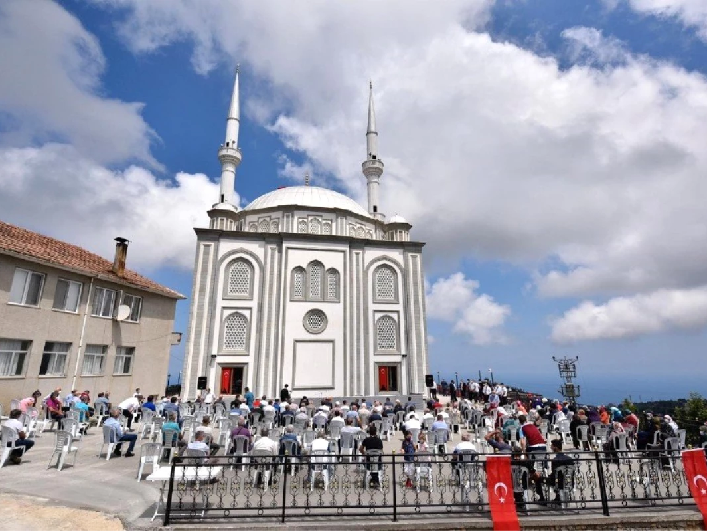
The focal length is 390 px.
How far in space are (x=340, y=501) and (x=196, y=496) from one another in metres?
2.46

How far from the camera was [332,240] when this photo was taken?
87.5 ft

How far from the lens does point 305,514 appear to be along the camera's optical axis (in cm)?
606

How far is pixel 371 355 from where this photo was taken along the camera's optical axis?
2524 centimetres

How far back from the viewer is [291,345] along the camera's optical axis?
24.3 metres

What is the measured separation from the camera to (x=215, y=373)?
75.2 ft

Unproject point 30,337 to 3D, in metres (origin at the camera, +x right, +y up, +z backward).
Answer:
(-12.26, -2.76, -15.00)

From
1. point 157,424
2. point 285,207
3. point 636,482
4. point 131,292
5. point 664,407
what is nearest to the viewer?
point 636,482

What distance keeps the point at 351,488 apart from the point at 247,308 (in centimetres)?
1832

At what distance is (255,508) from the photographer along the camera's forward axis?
5753mm

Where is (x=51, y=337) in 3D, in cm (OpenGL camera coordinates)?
(-1207, -291, -1578)

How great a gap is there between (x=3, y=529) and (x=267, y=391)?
60.6ft

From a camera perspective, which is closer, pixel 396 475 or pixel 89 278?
pixel 396 475

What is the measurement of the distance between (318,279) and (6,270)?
15.6 m

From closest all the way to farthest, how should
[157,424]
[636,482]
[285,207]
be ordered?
[636,482] < [157,424] < [285,207]

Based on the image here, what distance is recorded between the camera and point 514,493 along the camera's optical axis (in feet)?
21.5

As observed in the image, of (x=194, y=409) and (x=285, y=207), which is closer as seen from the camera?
(x=194, y=409)

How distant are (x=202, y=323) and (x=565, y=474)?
823 inches

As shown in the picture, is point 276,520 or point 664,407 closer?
point 276,520

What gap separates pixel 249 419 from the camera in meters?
12.5

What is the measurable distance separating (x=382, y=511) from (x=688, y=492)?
5565mm

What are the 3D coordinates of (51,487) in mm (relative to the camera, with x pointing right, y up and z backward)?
(-5402, -3972, -7059)

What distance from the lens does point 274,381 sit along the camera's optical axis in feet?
77.0
